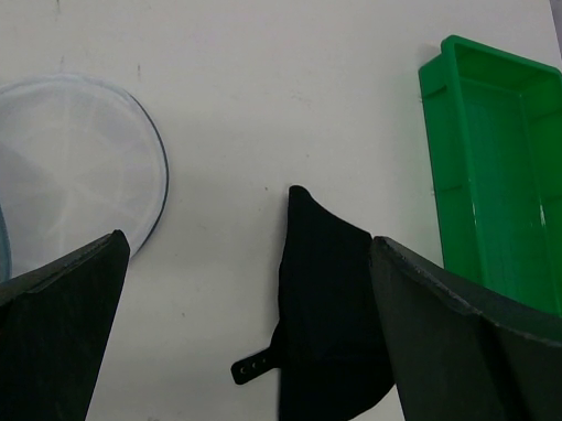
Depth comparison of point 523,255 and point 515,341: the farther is point 523,255.
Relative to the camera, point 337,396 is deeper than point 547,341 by 341 mm.
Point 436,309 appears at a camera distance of 95 mm.
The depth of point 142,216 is 363 mm.
